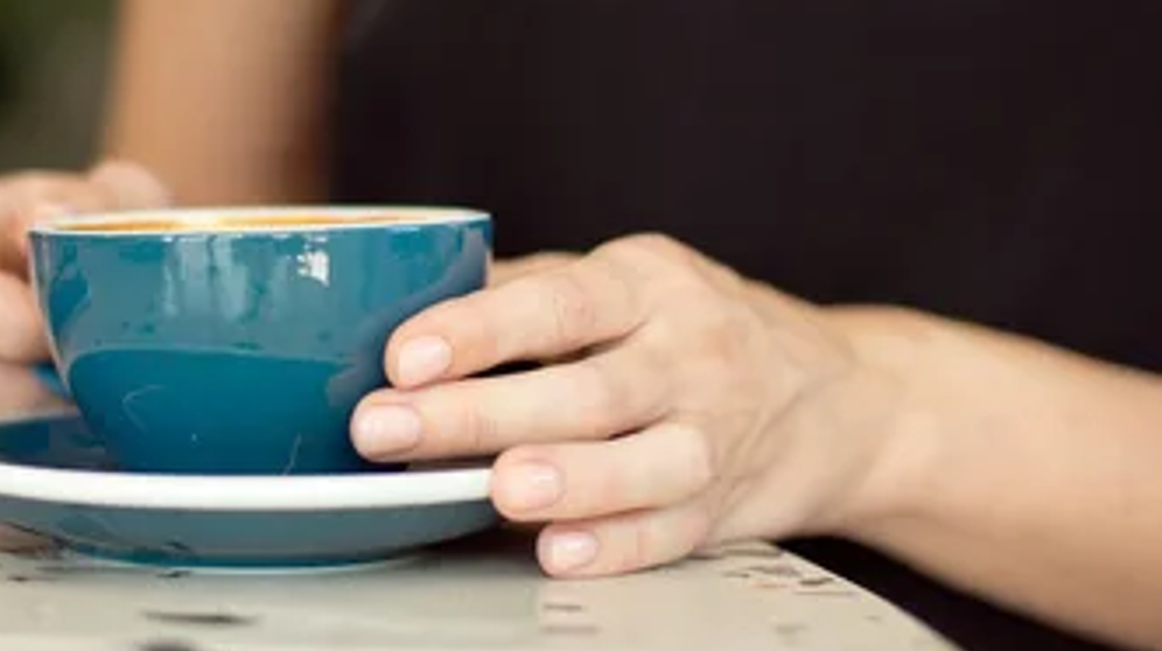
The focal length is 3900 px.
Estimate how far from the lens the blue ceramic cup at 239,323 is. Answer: 79.8 cm
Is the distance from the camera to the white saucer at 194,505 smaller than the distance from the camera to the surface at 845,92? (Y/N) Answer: Y
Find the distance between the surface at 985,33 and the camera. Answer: 104.3 cm
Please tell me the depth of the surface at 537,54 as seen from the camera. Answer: 112.1 cm
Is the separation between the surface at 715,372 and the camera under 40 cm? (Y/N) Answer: N
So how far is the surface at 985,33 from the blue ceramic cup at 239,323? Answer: 32.6 cm
